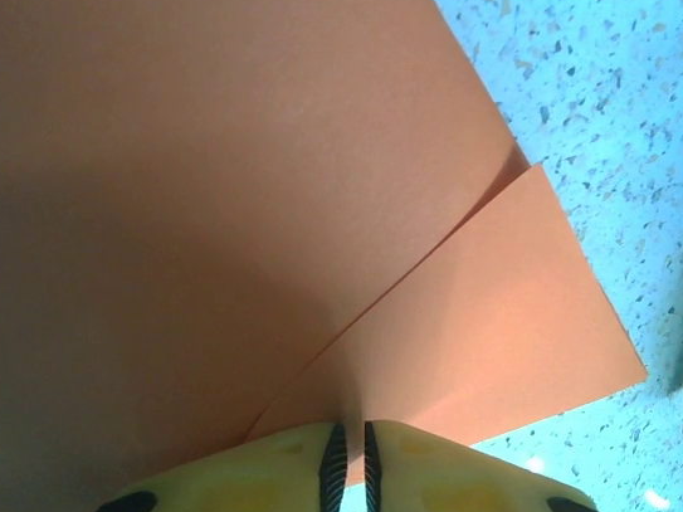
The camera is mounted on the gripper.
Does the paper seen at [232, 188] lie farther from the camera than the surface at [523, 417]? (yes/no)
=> No
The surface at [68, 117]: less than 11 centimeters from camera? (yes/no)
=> Yes
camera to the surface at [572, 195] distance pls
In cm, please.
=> Roughly 9.9 centimeters
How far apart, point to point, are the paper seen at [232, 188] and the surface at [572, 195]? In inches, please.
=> Roughly 2.7 inches
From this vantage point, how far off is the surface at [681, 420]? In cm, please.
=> Roughly 16.1 centimeters
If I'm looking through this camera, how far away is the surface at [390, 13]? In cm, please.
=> Roughly 6.9 centimeters
